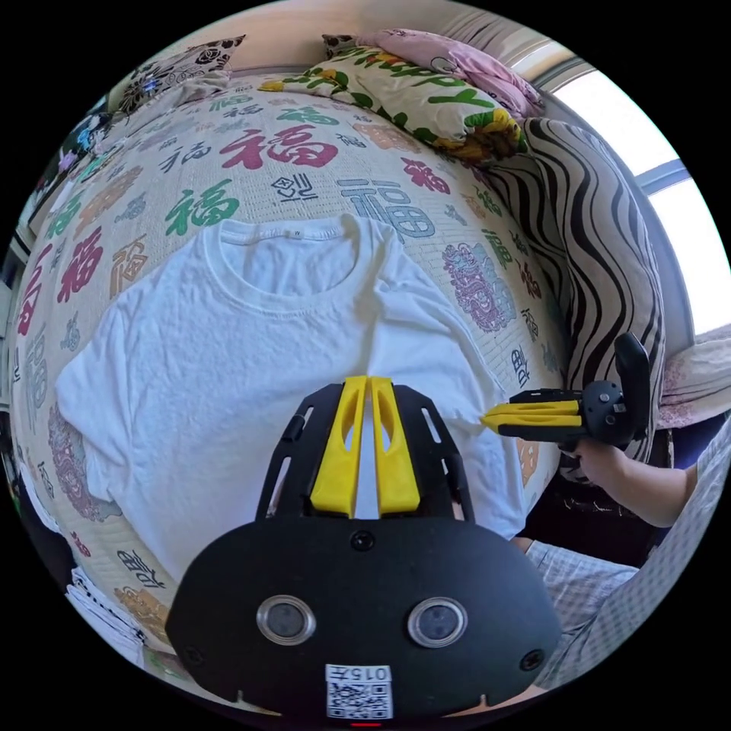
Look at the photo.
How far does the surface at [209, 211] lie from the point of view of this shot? approx. 19.2 cm
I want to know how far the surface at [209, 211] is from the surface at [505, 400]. approx. 55.4 cm
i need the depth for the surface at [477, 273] approx. 36.0 cm
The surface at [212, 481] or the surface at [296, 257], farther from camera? the surface at [296, 257]
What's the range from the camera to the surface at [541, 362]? approx. 42.0 cm
